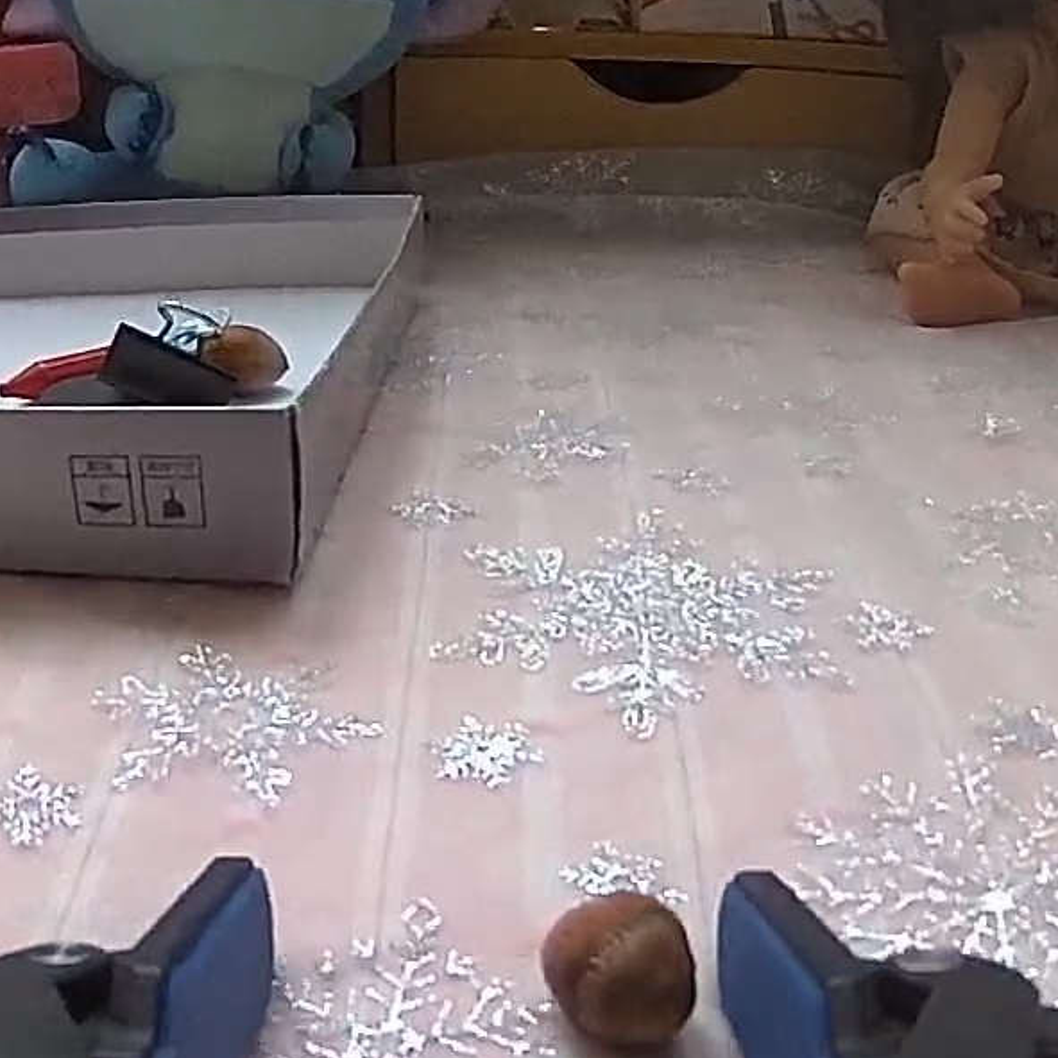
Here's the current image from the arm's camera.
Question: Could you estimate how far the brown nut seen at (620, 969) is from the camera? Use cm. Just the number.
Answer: 14.9

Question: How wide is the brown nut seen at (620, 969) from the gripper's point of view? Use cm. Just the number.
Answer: 1.8

